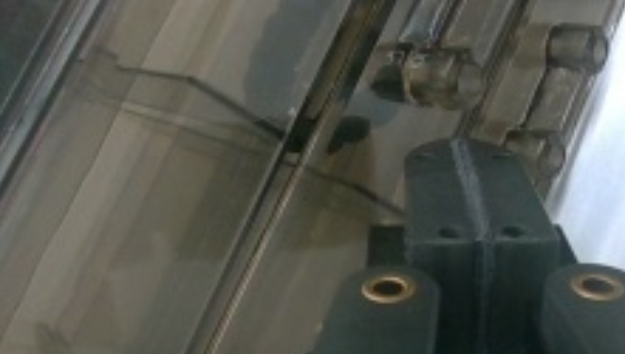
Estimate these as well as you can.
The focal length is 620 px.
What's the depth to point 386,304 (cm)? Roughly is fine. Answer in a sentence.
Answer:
The depth is 7 cm.
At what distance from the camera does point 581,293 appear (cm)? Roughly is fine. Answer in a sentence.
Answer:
The camera is 7 cm from point 581,293.
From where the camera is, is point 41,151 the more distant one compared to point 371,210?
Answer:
nope
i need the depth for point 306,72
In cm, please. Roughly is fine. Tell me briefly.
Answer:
9 cm.
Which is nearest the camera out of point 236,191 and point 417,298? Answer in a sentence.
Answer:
Point 417,298 is in front.
